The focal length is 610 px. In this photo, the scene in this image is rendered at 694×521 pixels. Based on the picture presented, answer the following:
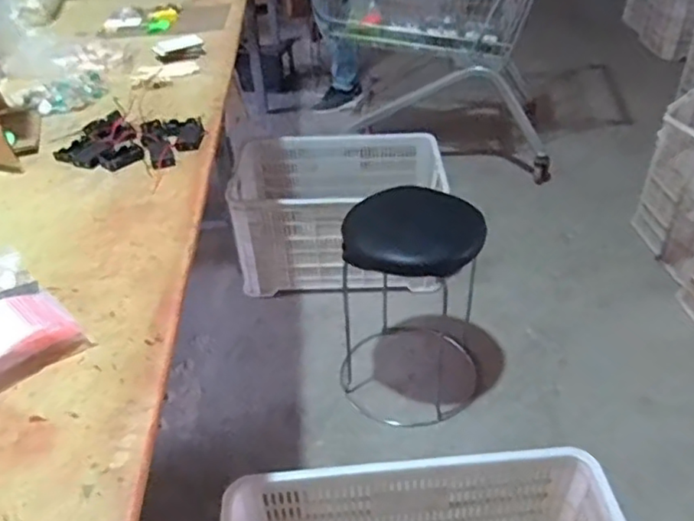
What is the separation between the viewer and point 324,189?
217.1 cm

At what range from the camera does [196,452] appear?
132.5cm

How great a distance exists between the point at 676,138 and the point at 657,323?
1.693 ft

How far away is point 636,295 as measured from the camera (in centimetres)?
182.9

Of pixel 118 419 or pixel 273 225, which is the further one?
pixel 273 225

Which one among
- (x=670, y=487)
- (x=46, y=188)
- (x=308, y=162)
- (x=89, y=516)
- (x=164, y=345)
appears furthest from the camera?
(x=308, y=162)

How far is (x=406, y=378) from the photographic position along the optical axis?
5.096 ft

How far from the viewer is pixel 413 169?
2.072 meters

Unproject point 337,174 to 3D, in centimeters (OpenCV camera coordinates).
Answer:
(-2.9, -28.0, 215.0)

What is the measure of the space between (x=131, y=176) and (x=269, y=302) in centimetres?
95.8

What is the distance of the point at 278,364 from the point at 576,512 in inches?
36.06

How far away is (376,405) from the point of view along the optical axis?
1491 mm

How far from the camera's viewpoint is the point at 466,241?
1.274m

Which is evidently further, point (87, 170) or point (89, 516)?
point (87, 170)

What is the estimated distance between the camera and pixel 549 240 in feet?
6.727

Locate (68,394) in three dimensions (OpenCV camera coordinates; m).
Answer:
(-0.252, 0.123, 0.547)

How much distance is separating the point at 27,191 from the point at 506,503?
90.7 centimetres

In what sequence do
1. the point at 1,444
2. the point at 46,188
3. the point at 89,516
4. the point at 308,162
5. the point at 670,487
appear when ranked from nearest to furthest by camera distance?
the point at 89,516 < the point at 1,444 < the point at 46,188 < the point at 670,487 < the point at 308,162

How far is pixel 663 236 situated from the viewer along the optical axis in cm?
199.3

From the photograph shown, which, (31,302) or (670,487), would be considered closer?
(31,302)

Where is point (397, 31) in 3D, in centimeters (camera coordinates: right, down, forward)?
(17.9, -76.1, 222.6)

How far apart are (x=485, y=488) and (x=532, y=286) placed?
0.964 metres

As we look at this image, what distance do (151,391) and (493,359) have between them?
1.216 metres
